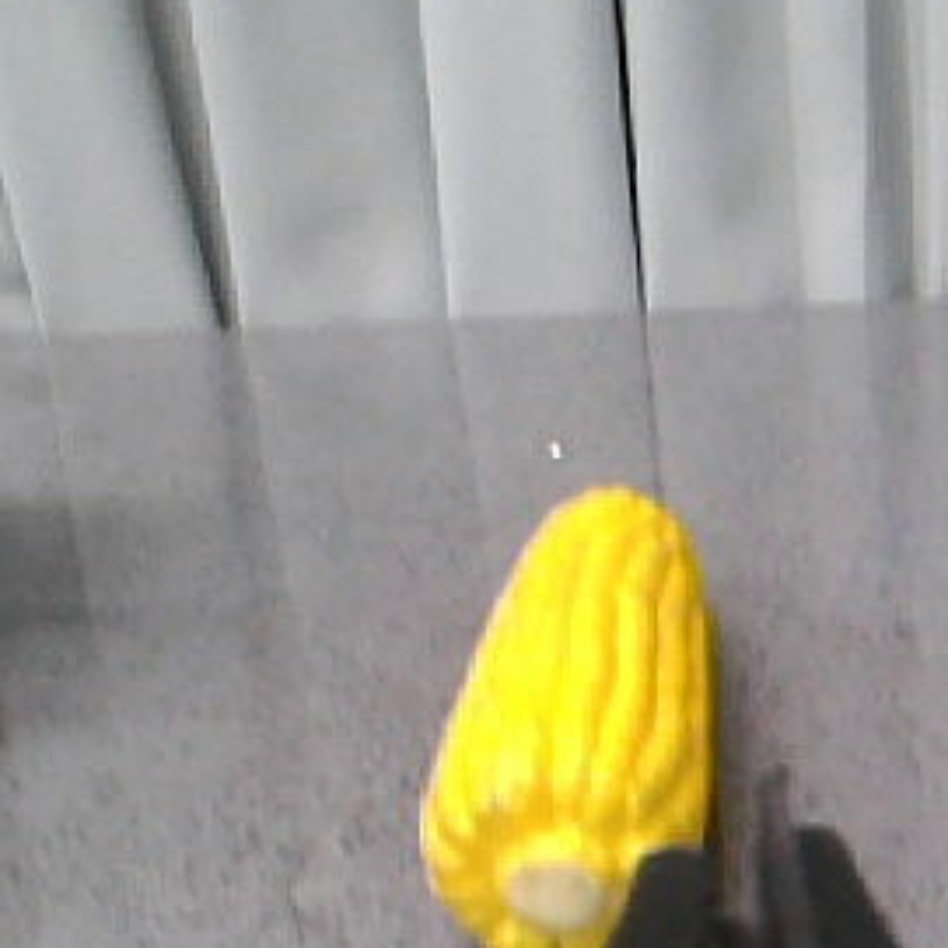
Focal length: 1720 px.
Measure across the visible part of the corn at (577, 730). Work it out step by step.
Actual size ≈ 5.3 cm
Opposite edges: (464, 686), (712, 783)
Size in pixels = sqrt((712 - 464)^2 + (783 - 686)^2) = 266 px
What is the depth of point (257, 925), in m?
0.334
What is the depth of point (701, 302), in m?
0.786
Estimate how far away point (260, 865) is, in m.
0.354
